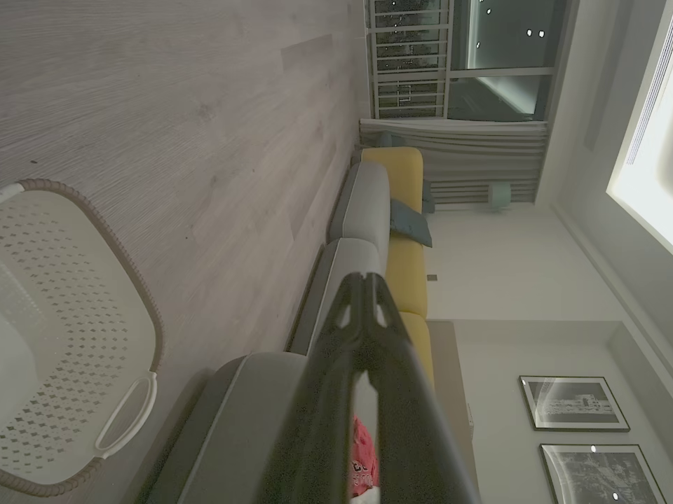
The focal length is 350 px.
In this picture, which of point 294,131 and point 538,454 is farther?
point 538,454

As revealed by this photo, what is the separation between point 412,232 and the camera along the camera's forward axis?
3.071 m

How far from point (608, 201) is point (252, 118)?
12.589ft

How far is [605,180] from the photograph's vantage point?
3365mm

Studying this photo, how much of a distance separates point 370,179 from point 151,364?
8.016ft

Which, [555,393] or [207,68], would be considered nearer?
[207,68]

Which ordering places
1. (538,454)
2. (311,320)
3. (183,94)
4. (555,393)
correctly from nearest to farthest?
1. (183,94)
2. (311,320)
3. (538,454)
4. (555,393)

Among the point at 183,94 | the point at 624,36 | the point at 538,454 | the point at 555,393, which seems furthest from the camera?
the point at 624,36

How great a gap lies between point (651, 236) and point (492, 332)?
1716 mm

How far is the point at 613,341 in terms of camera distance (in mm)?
2714

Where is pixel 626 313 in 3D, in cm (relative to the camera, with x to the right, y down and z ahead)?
(252.9, 54.5, 271.3)

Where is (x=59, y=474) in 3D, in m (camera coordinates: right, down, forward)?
(-0.294, 0.238, 0.381)

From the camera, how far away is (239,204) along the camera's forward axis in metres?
1.088

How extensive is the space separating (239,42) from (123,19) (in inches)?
19.77

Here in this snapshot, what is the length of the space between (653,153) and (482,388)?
284.0cm

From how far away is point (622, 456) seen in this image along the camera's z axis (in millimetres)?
2133

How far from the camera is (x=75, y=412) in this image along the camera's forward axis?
1.501 ft

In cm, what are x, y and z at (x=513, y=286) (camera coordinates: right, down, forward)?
(166.7, 33.0, 308.7)

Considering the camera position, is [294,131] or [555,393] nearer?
[294,131]

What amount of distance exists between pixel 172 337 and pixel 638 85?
428.6 cm

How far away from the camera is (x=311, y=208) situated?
1928 millimetres

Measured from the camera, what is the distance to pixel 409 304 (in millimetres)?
2447

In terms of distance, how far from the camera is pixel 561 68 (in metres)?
3.516
